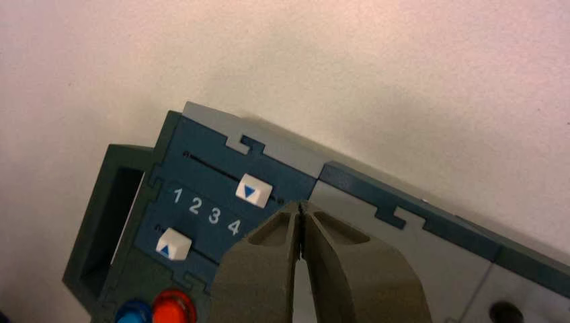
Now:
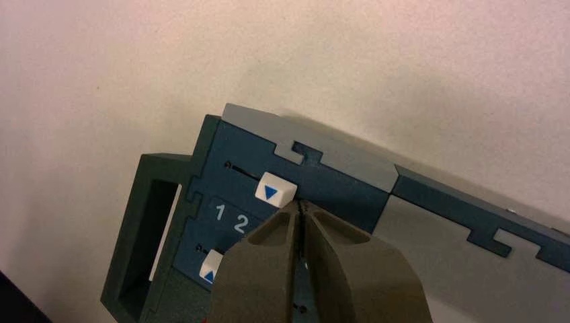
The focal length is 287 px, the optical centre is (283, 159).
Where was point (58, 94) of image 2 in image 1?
[28, 88]
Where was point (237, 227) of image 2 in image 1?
[192, 209]
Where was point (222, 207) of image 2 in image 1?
[179, 191]
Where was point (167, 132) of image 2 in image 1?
[136, 129]
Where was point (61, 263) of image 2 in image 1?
[20, 256]
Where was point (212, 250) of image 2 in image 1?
[169, 228]
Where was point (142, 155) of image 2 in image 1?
[109, 145]
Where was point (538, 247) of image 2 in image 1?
[423, 220]
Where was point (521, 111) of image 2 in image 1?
[437, 120]
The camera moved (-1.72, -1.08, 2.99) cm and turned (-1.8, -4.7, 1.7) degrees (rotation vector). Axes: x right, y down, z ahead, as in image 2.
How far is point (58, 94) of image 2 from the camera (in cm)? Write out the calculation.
Same point in image 1: (28, 88)
Lens distortion: small
With the camera's turn undone = (28, 88) rotated by (1.8, 4.7, -1.7) degrees = (64, 90)
Disparity in x = 64 - 58 = 6 px, too small to triangulate
Depth by eye ≈ 33.0 cm
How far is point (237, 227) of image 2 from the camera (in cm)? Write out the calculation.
Same point in image 1: (192, 209)
Lens distortion: small
With the camera's turn undone = (192, 209) rotated by (1.8, 4.7, -1.7) degrees = (219, 201)
Disparity in y = 201 - 227 = -26 px
Pixels from centre = 201 - 159 = 42 px
Depth = (focal length · move down - pixels from centre · move ahead) / disparity = (287 · (-1.08) - 42 · 2.99) / (-26) = (-309.96 - 125.58) / (-26) = -435.54 / (-26) = 16.8 cm
